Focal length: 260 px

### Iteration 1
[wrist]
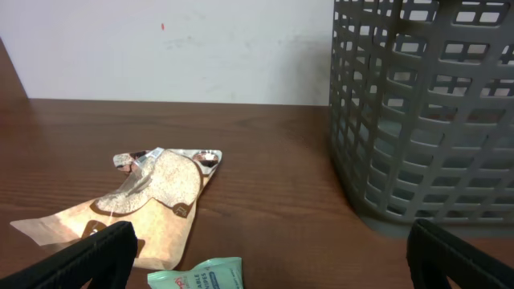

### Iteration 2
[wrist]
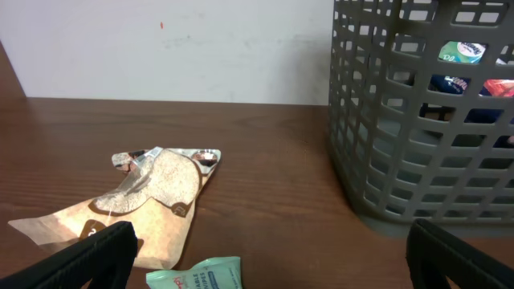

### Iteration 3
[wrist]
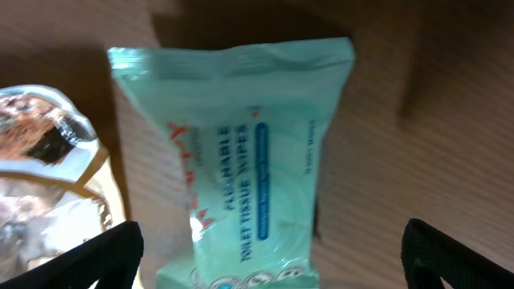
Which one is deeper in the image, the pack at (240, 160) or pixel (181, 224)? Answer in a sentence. Between pixel (181, 224) and the pack at (240, 160), the object deeper in the scene is pixel (181, 224).
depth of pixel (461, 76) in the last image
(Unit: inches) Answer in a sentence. The distance from the camera to pixel (461, 76) in the last image is 4.3 inches.
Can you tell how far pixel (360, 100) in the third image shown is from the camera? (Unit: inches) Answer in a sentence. Pixel (360, 100) in the third image shown is at a depth of 4.6 inches.
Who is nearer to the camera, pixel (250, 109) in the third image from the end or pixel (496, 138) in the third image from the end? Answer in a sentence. Of pixel (250, 109) in the third image from the end and pixel (496, 138) in the third image from the end, the shallower in depth is pixel (496, 138) in the third image from the end.
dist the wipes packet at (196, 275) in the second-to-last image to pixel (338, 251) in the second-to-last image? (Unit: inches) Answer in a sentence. A straight line from the wipes packet at (196, 275) in the second-to-last image to pixel (338, 251) in the second-to-last image would be 6.0 inches long.
